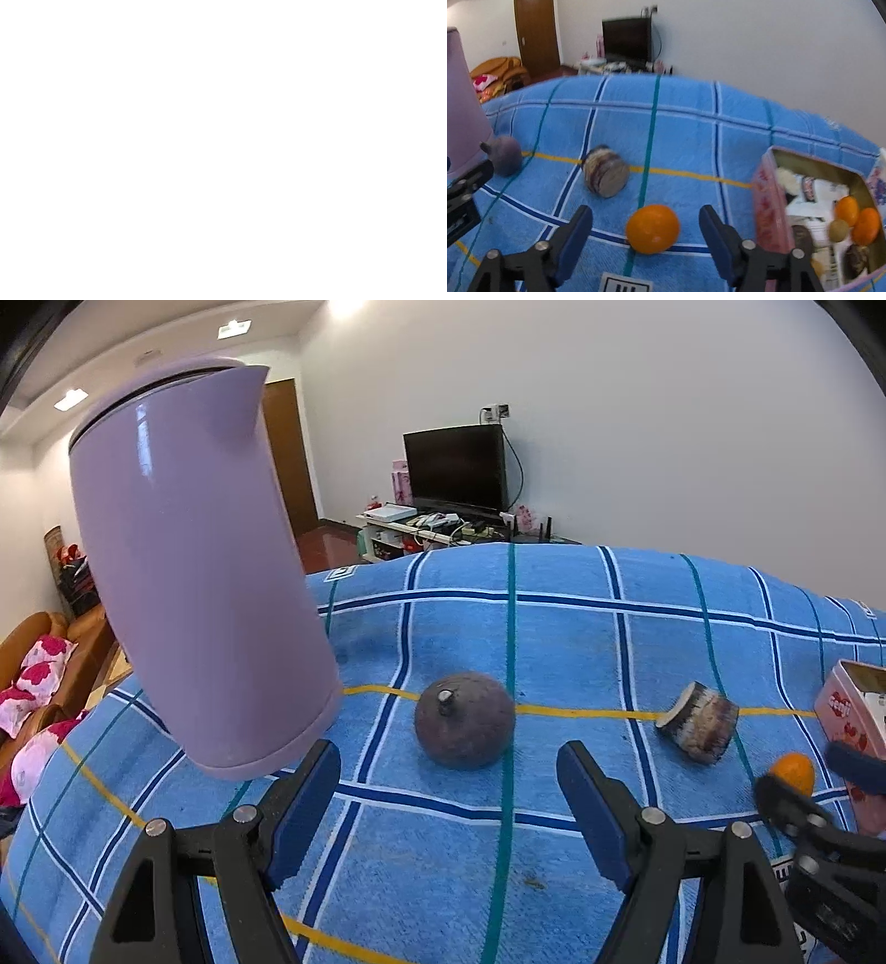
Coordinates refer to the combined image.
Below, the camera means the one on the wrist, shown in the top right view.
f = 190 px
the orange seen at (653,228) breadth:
0.039 m
